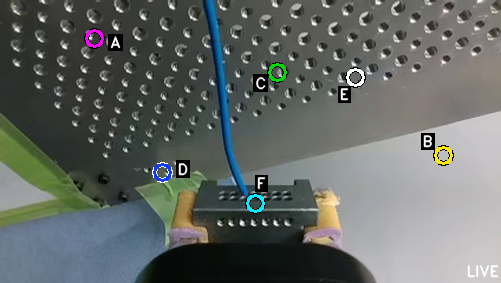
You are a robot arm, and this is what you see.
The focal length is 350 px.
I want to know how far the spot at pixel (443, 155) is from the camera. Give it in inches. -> 13.3 inches
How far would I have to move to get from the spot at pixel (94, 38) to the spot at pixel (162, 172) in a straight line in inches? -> 5.5 inches
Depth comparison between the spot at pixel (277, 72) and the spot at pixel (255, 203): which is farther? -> the spot at pixel (277, 72)
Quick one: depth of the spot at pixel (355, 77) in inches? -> 10.3 inches
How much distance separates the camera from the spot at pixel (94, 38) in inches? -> 9.2 inches
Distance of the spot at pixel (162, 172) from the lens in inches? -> 13.1 inches
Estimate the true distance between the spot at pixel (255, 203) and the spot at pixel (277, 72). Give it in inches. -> 6.6 inches
